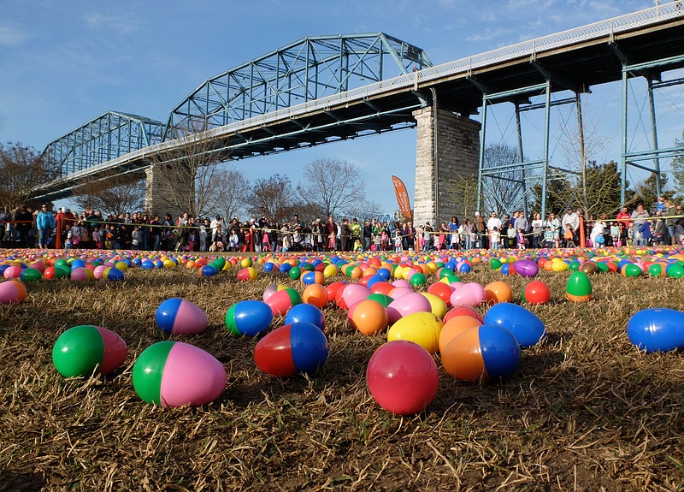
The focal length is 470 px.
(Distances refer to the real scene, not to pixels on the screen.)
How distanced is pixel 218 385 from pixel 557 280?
525cm

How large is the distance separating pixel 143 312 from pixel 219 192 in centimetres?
4610

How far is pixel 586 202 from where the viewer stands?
869 inches

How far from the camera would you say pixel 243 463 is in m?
1.57

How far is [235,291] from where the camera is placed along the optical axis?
17.7ft

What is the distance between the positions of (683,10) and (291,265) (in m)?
19.4

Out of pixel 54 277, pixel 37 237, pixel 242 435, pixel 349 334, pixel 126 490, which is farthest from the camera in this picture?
pixel 37 237

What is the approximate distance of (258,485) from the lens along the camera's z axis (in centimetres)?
146

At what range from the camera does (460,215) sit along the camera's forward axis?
27.9 m

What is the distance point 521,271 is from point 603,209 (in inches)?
806

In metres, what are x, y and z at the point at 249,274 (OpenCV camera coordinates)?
(-1.30, 0.40, 6.53)

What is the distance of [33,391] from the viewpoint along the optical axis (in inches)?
85.3

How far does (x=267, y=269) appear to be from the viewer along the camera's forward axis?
7852 mm

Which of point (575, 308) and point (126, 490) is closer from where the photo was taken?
point (126, 490)

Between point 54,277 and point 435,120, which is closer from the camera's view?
point 54,277

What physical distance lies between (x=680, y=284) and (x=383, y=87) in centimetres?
2543

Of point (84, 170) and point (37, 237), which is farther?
point (84, 170)

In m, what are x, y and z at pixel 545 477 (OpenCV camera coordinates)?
(0.65, 0.74, 1.48)

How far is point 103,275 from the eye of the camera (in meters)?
6.21

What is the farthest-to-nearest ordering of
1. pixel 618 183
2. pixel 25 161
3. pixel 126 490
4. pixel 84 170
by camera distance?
pixel 84 170, pixel 25 161, pixel 618 183, pixel 126 490

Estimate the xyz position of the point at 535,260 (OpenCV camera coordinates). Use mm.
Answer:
(3659, 275, 8805)

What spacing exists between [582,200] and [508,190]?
13338 mm

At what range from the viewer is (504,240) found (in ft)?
65.4
